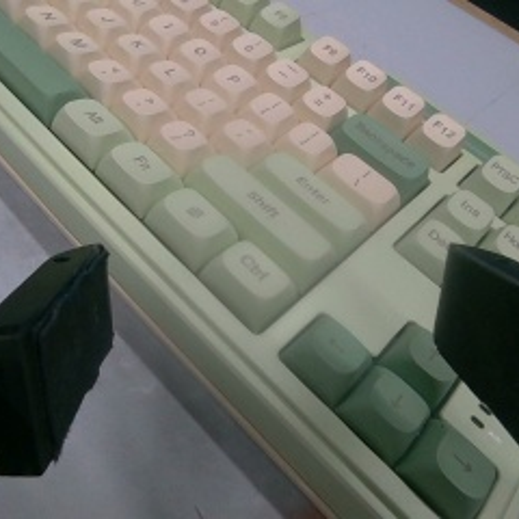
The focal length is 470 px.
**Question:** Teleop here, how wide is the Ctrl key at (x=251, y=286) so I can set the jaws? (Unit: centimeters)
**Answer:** To fit around the Ctrl key at (x=251, y=286), the fingers should spread 2.1 cm.

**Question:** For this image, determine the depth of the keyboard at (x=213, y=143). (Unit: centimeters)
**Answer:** The z-distance from the camera to the keyboard at (x=213, y=143) is 15.6 cm.

